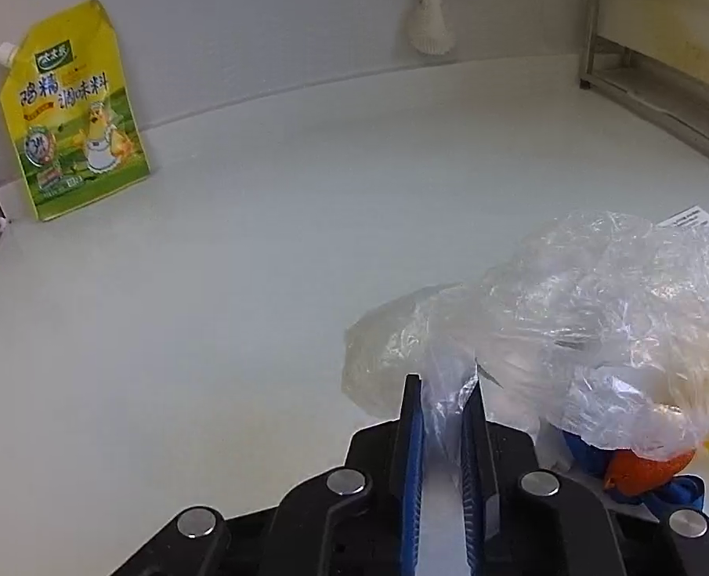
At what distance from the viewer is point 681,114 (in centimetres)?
36.0

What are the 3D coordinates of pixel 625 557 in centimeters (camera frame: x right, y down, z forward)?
(4.1, 4.5, 5.9)

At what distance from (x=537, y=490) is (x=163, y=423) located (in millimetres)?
195

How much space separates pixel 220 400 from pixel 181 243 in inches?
5.77

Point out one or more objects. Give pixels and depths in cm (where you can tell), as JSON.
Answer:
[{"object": "yellow seasoning pouch", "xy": [70, 111], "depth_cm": 35.6}, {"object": "crumpled clear plastic bag", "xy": [606, 315]}, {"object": "cutting board", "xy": [685, 56], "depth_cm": 32.6}]

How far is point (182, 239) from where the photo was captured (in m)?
0.332

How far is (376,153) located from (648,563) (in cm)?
37.1

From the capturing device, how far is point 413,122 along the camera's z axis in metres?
0.432

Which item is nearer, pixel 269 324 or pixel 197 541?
pixel 197 541

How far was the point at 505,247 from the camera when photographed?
0.925 feet

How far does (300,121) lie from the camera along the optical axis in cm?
43.9

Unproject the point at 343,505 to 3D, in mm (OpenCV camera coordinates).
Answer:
(-3, 36, 75)

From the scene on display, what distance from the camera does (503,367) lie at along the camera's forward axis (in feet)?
0.372

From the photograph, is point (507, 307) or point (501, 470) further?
point (507, 307)

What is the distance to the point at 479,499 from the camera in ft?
0.248

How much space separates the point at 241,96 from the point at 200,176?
8.6cm

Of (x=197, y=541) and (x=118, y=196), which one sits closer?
(x=197, y=541)

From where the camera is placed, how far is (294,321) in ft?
0.845
